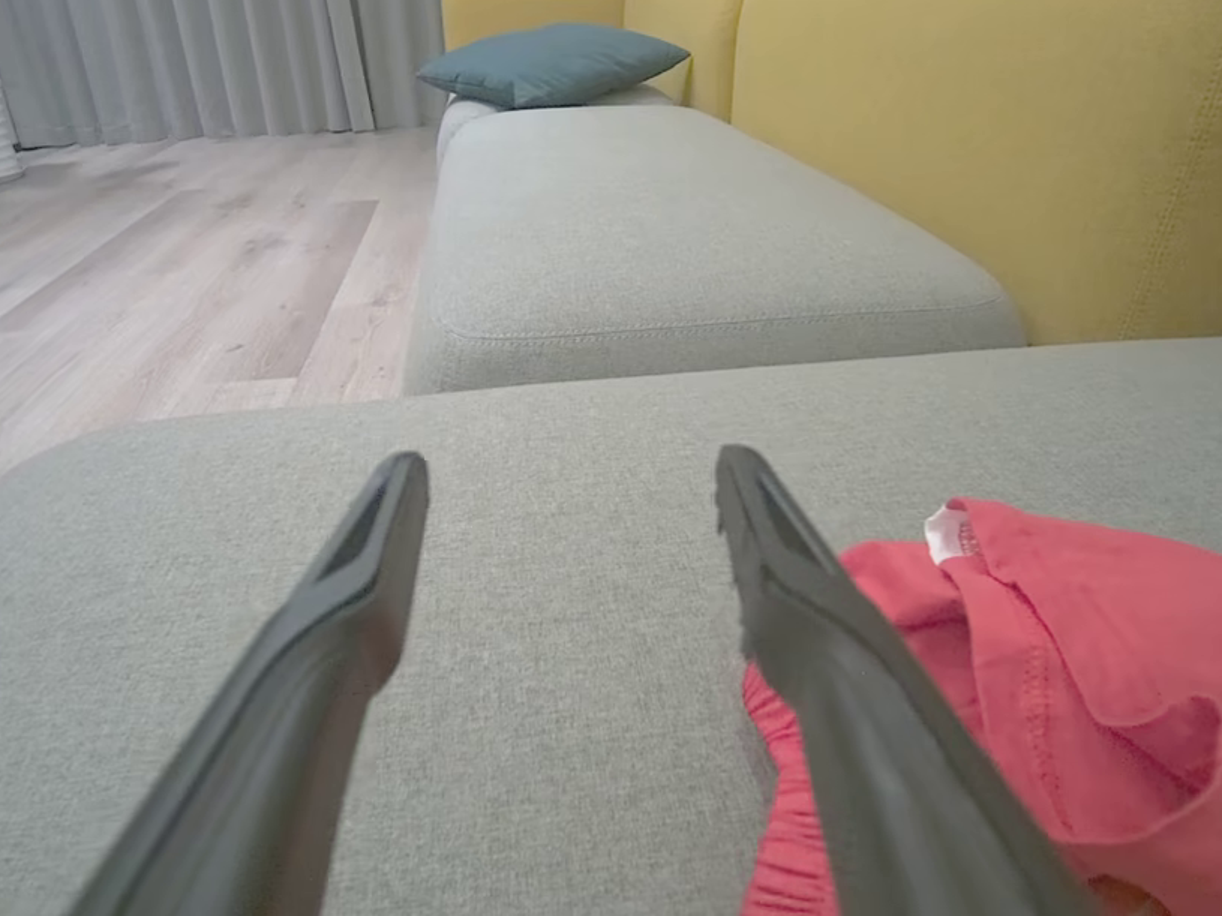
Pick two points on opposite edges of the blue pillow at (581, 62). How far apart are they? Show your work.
Real span ≈ 64.6 cm
Edge pixels: (418, 73), (688, 56)
Apparent span = √((688 - 418)² + (73 - 56)²) = 271 px
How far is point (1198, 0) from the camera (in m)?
0.517
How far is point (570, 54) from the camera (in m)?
1.608
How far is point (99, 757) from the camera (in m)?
0.231
